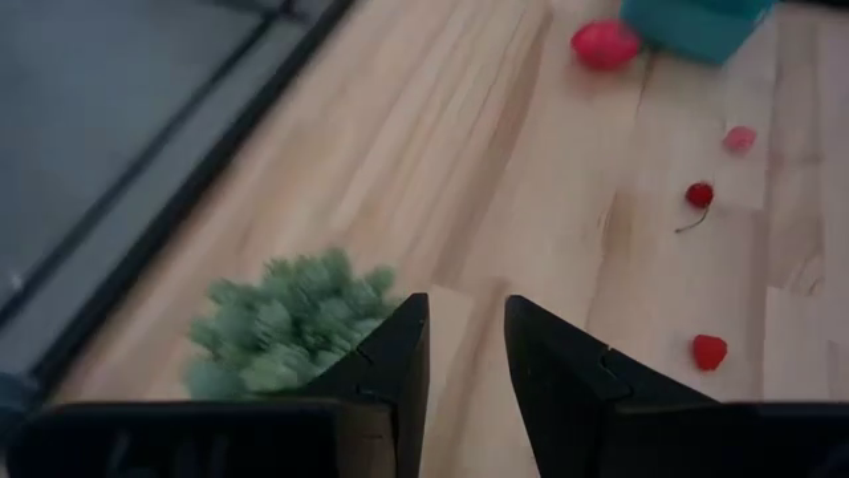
Looking down from my wrist, is the small red bumpy berry at [709, 345] off to my left? Write 1 for yes and 0 for no.
Answer: 0
How deep is the small red bumpy berry at [709, 345] relative to the fingertips, in the gripper's pointing direction? Reply in plain English.
Answer: Around 19.1 cm forward.
